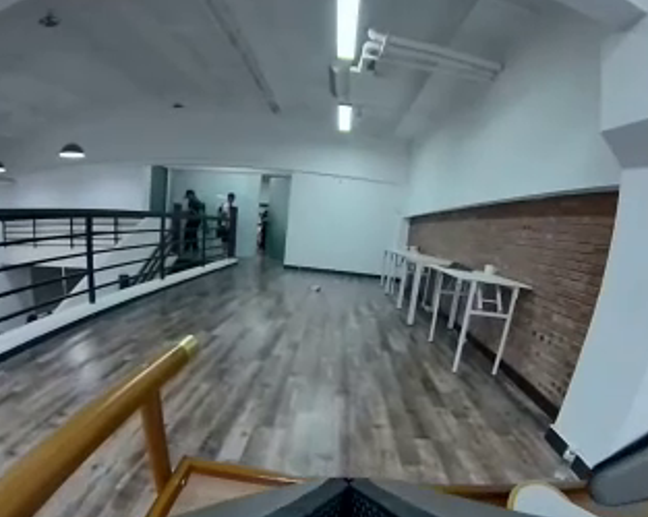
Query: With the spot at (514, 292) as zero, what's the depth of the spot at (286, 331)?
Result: About 0.67 metres.
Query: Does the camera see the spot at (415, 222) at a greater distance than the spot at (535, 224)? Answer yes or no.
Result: Yes.
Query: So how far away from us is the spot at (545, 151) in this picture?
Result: About 1.97 metres.
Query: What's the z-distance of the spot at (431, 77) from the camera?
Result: About 3.80 metres.
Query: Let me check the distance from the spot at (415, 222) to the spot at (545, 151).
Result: About 3.98 metres.
